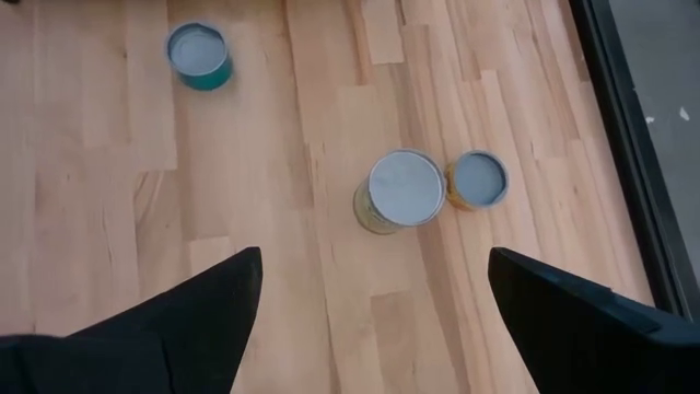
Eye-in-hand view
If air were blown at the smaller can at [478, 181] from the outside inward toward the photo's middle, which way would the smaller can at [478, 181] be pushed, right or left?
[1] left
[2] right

1

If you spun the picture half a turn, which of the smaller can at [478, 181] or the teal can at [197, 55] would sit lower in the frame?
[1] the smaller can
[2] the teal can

2

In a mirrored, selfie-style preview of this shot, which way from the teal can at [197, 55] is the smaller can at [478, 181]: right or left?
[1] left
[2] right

1

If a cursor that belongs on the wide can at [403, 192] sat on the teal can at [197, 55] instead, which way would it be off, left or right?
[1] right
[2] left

2

